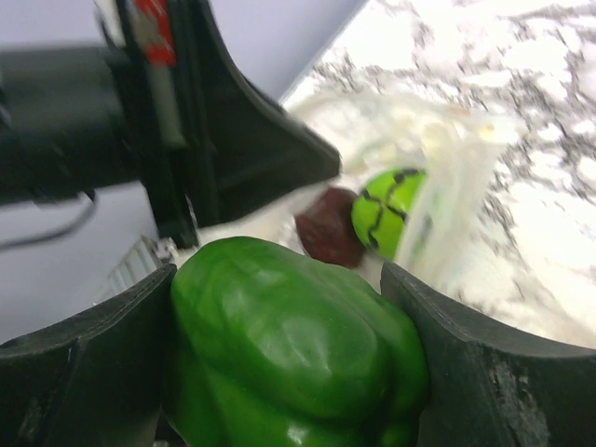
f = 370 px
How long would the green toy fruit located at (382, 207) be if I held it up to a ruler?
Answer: Roughly 6.9 cm.
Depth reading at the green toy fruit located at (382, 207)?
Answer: Roughly 28.4 cm.
